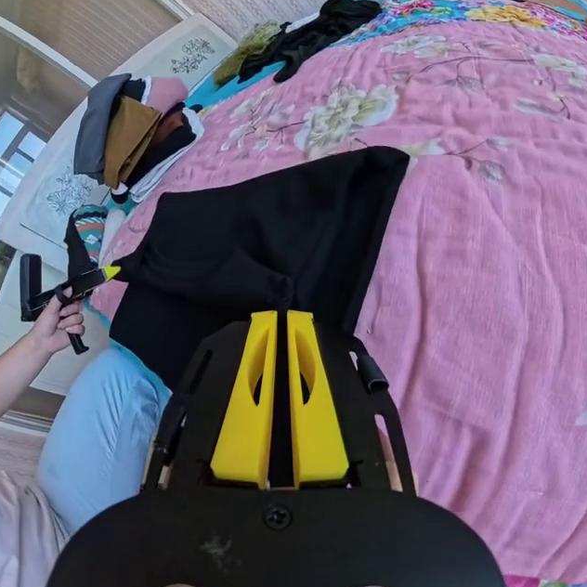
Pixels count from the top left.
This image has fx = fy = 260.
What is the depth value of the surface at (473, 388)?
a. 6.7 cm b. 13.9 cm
b. 13.9 cm
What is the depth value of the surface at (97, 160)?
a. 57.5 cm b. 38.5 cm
a. 57.5 cm
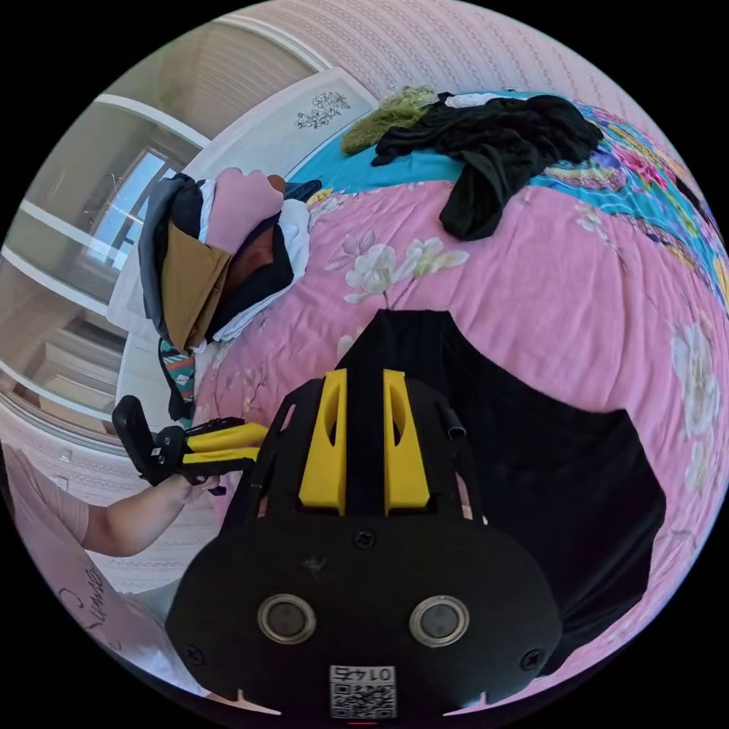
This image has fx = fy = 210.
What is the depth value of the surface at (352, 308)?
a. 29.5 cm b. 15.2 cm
a. 29.5 cm
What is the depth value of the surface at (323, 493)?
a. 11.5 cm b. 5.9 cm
b. 5.9 cm
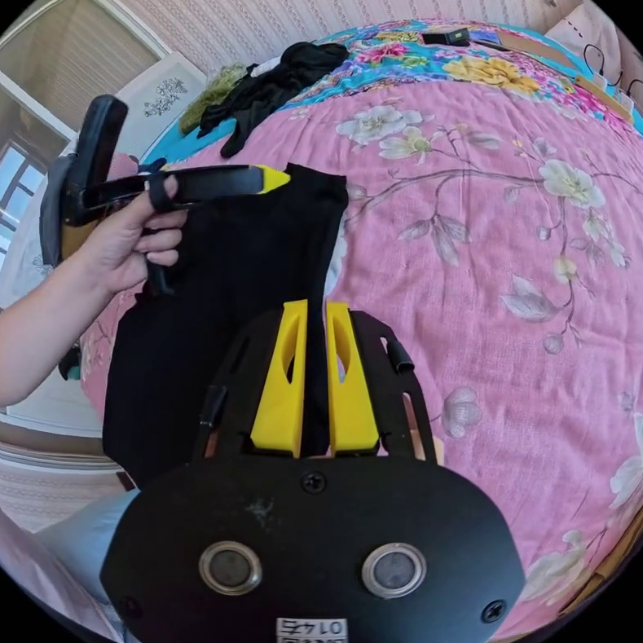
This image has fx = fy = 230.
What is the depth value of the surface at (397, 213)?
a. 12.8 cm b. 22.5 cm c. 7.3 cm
b. 22.5 cm
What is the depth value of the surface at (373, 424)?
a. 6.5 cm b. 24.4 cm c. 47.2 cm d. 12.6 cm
a. 6.5 cm
